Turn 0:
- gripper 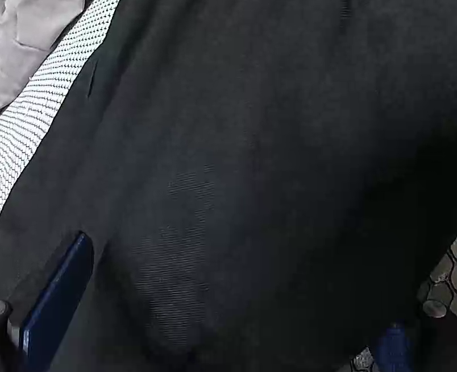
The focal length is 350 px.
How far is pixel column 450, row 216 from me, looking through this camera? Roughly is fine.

9 cm

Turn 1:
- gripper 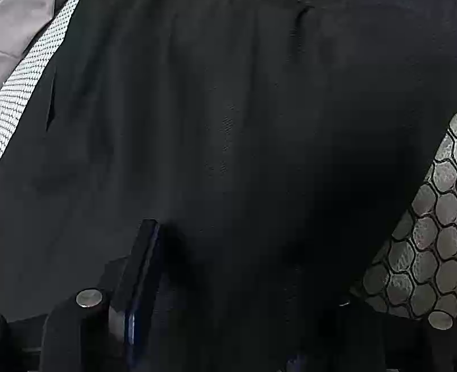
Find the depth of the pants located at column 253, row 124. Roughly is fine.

12 cm

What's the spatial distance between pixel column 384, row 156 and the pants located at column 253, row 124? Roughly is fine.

5 cm

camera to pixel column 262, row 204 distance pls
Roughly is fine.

12 cm

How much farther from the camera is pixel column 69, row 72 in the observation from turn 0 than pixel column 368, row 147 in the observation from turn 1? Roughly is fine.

22 cm

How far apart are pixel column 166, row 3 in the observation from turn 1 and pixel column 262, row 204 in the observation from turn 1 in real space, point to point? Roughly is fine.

12 cm

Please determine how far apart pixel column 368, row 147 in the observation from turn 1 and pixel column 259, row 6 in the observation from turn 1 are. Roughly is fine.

8 cm

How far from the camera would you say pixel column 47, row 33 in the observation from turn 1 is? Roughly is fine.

37 cm

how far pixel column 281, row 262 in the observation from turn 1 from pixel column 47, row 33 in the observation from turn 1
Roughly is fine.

41 cm

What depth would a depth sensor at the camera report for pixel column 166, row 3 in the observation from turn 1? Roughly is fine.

16 cm

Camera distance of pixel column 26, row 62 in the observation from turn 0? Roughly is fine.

41 cm

